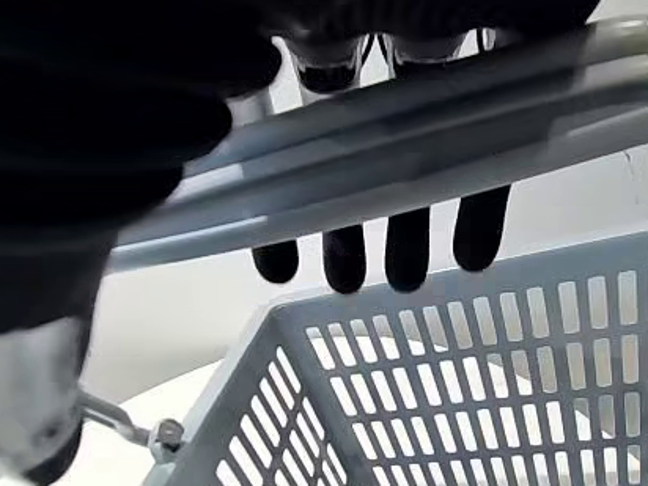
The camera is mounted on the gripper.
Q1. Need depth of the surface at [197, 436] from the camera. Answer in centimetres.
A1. 21.4 cm

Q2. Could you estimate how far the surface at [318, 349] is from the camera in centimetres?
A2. 30.2 cm

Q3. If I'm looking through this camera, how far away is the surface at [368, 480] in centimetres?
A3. 33.9 cm

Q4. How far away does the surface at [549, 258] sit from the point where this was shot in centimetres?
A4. 24.4 cm

